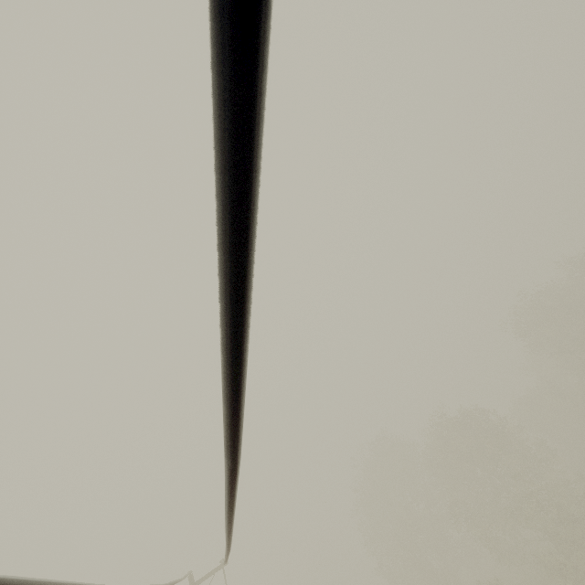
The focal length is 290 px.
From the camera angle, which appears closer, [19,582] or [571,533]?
[19,582]

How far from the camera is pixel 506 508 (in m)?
25.2

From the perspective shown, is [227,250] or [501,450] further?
[501,450]

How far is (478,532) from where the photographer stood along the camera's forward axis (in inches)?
958

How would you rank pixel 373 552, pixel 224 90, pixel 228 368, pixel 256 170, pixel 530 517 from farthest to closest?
pixel 373 552, pixel 530 517, pixel 228 368, pixel 256 170, pixel 224 90

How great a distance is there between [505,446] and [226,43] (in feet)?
114

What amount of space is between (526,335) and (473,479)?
16545mm

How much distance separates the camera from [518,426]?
93.8 ft

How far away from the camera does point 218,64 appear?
14.9 inches

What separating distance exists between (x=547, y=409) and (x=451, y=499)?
2023cm

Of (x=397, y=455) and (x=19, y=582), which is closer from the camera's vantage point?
(x=19, y=582)

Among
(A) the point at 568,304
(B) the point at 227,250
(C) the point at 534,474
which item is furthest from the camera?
(A) the point at 568,304

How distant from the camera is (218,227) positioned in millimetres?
542

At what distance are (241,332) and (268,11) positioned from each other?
0.59m

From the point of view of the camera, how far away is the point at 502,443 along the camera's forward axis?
25.9 metres
